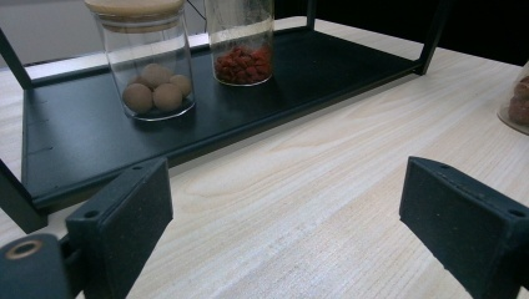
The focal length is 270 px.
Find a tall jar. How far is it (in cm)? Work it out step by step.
Pixel: (142, 25)
Edges: (108, 62), (188, 51)
Apparent size = √((188 - 108)² + (62 - 51)²) = 81 px
Actual size ≈ 5.9 cm
Distance from the camera = focal length × actual size / apparent size = 270 × 5.9 / 81 = 19.7 cm
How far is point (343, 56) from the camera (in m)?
0.35
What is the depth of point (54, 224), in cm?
15.3
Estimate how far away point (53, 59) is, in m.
1.30
